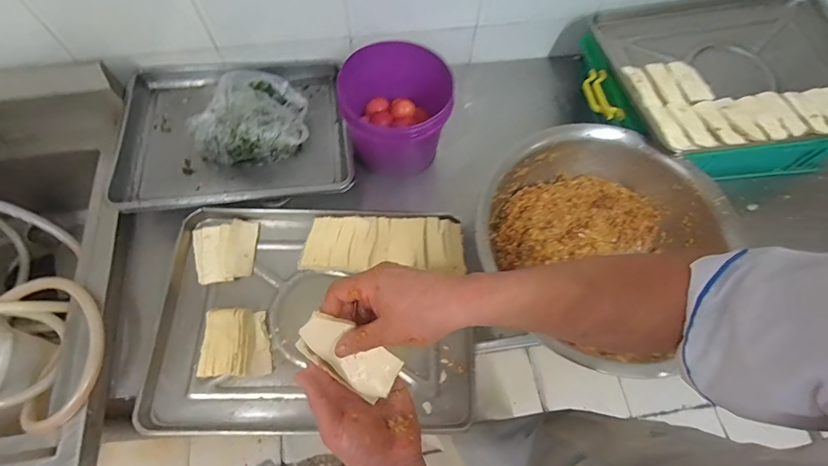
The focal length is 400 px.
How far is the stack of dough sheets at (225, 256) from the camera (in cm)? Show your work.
Opposite edges: (192, 244), (257, 244)
True span ≈ 13.0 cm
Span in pixels = 257 - 192 = 65 px
Distance from the camera = focal length · true span / span in pixels = 400 · 13.0 / 65 = 80.0 cm
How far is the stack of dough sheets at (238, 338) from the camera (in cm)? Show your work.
Opposite edges: (197, 365), (272, 365)
True span ≈ 13.7 cm
Span in pixels = 272 - 197 = 75 px
Distance from the camera = focal length · true span / span in pixels = 400 · 13.7 / 75 = 73.1 cm
